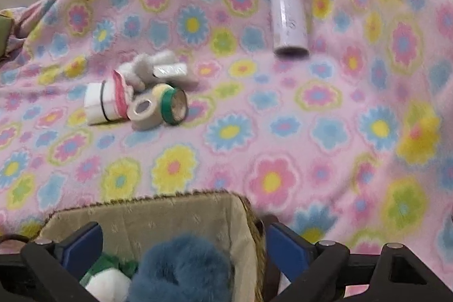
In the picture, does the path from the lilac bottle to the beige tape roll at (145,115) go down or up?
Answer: down
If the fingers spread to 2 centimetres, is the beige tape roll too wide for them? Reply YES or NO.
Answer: YES.
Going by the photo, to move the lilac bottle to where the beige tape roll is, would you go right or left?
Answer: left
